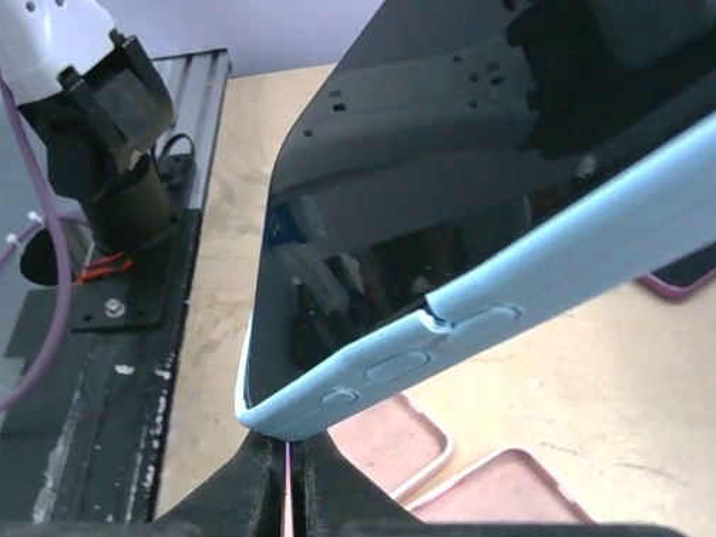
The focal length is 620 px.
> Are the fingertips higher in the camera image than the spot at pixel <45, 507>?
yes
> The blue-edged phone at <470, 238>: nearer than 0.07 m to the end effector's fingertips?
no
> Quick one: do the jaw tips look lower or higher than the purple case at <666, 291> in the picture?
lower
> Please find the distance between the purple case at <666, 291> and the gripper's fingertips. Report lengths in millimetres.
338 mm
